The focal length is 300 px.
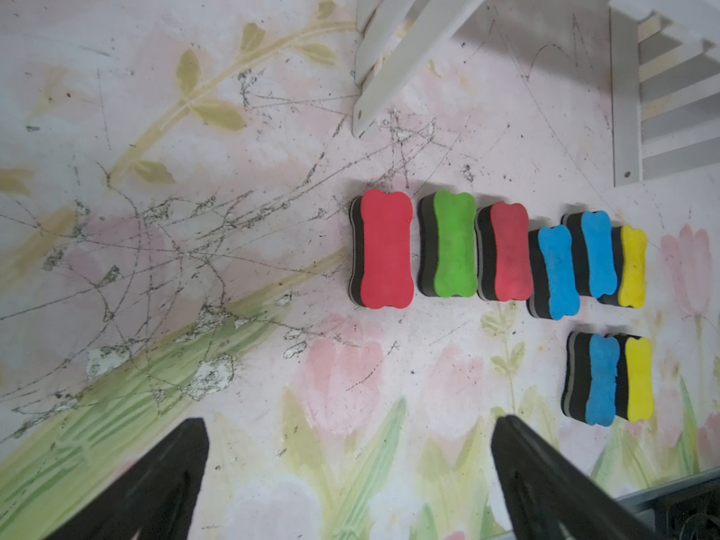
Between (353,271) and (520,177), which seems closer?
(353,271)

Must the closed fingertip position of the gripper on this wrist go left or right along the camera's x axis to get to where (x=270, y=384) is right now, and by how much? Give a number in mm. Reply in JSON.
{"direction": "left", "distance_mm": 52}

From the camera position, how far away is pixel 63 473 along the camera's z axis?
147 millimetres

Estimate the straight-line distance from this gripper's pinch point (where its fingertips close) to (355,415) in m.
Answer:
0.12

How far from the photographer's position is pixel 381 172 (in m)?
0.22

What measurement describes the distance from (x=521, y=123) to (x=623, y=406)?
0.26 meters

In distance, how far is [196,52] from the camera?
174mm

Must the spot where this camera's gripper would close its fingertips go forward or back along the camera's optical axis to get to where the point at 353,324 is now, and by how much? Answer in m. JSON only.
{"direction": "forward", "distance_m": 0.110}

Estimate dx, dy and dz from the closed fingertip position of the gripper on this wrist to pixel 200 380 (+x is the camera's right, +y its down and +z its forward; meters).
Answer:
(-0.088, 0.011, 0.075)

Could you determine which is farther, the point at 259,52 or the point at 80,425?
the point at 259,52

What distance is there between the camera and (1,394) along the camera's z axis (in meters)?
0.14

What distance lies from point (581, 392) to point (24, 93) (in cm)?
42.0

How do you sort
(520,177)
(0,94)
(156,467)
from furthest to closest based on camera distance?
1. (520,177)
2. (0,94)
3. (156,467)

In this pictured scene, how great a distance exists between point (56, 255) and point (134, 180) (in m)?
0.05

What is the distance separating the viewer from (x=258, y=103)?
0.19 m

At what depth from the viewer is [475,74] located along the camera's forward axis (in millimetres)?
254

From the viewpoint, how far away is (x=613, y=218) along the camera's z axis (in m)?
0.32

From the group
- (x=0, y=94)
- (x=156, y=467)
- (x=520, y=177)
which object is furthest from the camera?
(x=520, y=177)

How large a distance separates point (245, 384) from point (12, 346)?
11.0cm

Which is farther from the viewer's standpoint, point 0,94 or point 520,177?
point 520,177

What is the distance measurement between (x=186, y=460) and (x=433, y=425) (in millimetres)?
185

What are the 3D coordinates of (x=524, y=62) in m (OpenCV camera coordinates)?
(0.148, -0.176, 0.275)

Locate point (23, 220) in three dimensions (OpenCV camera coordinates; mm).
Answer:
(-166, -23, 143)

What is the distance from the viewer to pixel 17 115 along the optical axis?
5.62 inches

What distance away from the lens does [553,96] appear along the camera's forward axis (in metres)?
0.29

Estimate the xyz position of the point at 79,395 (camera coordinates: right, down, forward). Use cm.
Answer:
(-14.2, 5.9, 15.0)

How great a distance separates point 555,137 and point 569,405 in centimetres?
22.8
